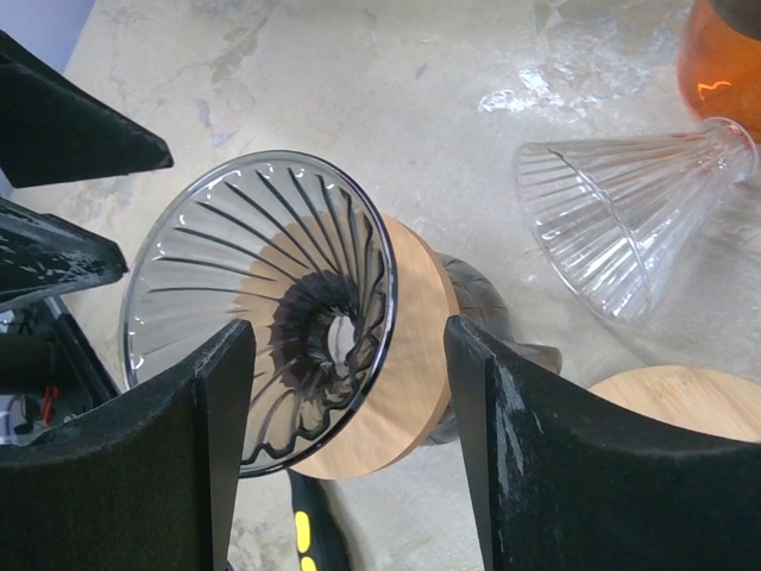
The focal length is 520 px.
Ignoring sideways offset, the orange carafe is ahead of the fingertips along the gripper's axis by 10.6 cm.
